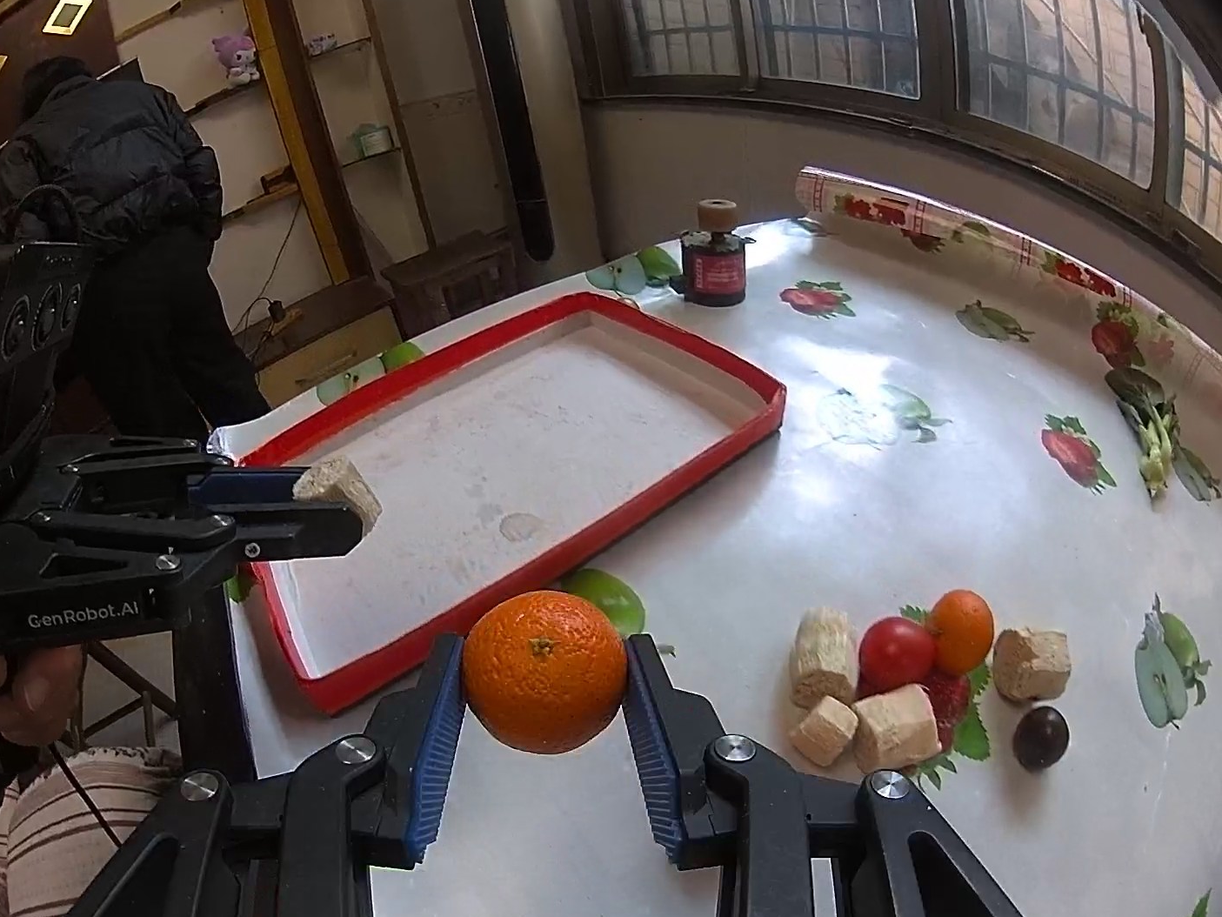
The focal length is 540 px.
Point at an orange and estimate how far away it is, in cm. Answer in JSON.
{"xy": [544, 671], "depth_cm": 10.2}
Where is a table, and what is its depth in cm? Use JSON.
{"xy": [918, 521], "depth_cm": 23.5}
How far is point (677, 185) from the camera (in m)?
1.624
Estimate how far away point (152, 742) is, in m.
0.954
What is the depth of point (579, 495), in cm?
28.9
